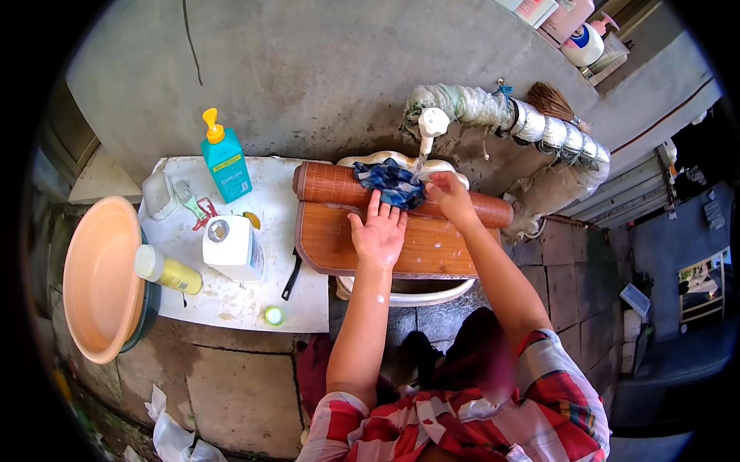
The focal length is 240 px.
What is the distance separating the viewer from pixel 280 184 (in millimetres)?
558

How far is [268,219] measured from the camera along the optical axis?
1.711ft

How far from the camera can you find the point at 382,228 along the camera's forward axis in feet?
1.437

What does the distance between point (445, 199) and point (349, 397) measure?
36.6 cm

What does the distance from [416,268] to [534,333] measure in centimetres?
31.8

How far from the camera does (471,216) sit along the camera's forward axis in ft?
1.308

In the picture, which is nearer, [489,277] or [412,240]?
[489,277]

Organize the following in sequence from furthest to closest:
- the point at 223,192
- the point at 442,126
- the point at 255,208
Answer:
1. the point at 255,208
2. the point at 223,192
3. the point at 442,126

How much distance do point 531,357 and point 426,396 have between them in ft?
0.557

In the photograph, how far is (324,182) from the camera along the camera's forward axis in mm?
471

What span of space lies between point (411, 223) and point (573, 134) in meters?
0.484

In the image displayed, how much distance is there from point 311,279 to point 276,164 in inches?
12.91

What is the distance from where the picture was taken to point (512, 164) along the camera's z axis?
67.5cm

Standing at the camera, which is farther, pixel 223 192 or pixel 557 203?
pixel 557 203

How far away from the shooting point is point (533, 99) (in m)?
0.372

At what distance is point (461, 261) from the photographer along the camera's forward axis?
2.001 feet

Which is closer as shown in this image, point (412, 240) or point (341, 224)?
point (341, 224)

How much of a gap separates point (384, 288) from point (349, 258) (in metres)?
0.142

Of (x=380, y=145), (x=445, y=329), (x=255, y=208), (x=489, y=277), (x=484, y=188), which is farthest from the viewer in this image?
(x=445, y=329)

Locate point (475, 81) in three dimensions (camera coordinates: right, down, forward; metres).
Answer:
(0.175, -0.311, 0.378)

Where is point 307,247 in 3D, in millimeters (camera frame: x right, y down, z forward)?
(-170, 23, 474)

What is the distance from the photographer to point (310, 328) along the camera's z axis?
1.552 ft

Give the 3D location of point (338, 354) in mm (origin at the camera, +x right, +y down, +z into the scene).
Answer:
(-79, 186, 333)
